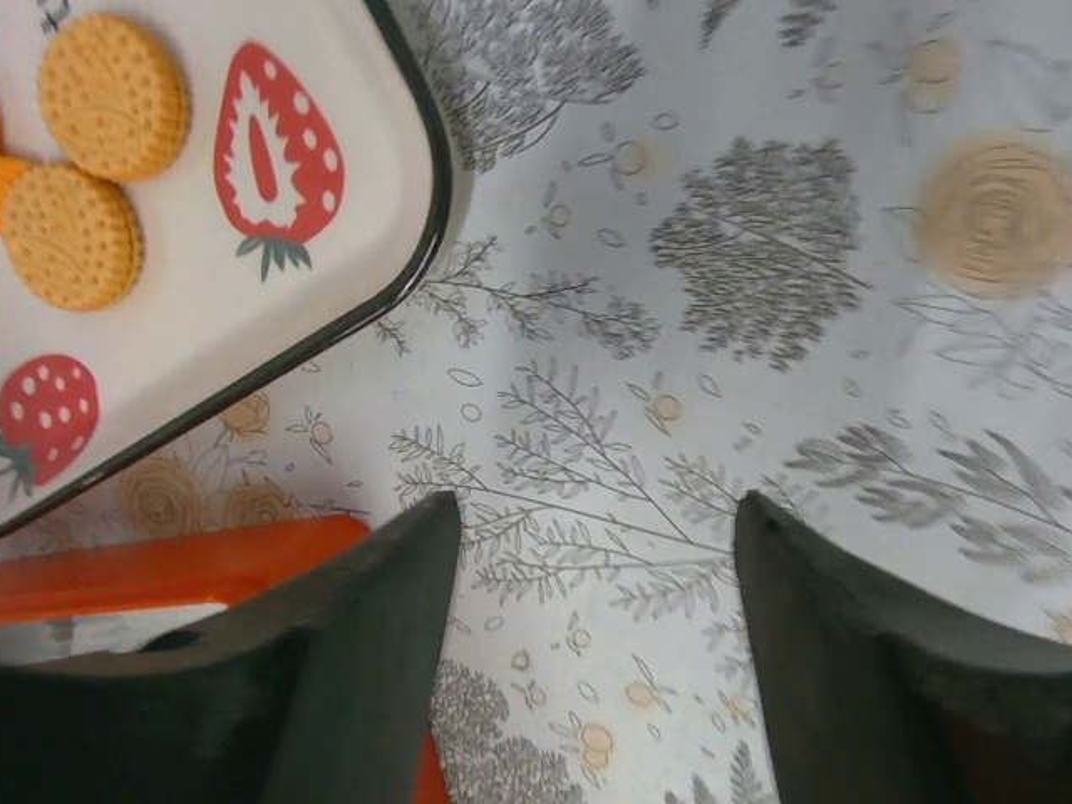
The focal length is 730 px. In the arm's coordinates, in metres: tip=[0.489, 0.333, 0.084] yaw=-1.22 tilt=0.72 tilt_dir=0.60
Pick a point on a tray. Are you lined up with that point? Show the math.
Tray: pixel (213, 327)
Where the gripper would land, going straight down: (648, 427)
Gap right in the picture ≈ -0.147 m
Gap up in the picture ≈ 0.029 m
Picture right, in the arm's axes = (cos(yaw), sin(yaw)) = (cos(-1.22), sin(-1.22)) = (0.344, -0.939)
Picture up, in the arm's axes = (-sin(yaw), cos(yaw)) = (0.939, 0.344)
Move = gap right × picture right + gap up × picture up = -0.147 × (0.344, -0.939) + 0.029 × (0.939, 0.344) = (-0.023, 0.148) m
Goal = tip + move = (0.489, 0.333) + (-0.023, 0.148) = (0.466, 0.481) m
Distance to move = √((-0.023)² + 0.148²) = 0.150 m
Lined up (within 0.02 m)? 0.150 ≥ 0.02, so no
